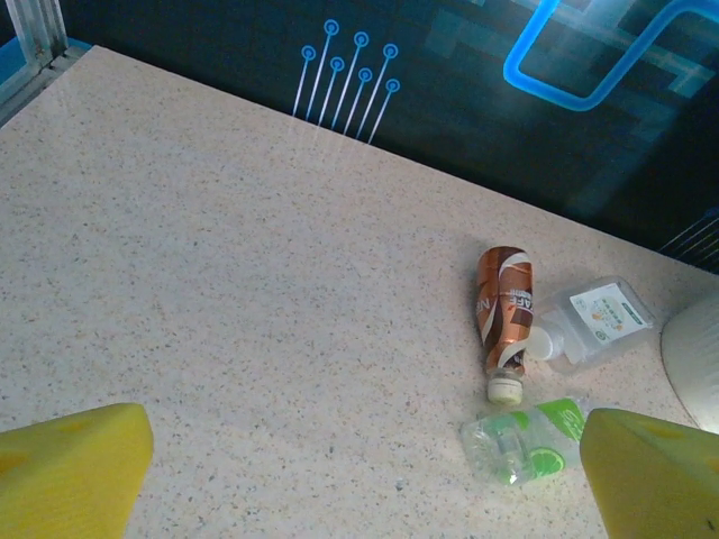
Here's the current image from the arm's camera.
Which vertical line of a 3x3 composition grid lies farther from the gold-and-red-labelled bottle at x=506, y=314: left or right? Left.
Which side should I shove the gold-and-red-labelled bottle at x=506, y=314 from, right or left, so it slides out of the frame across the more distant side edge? Right.
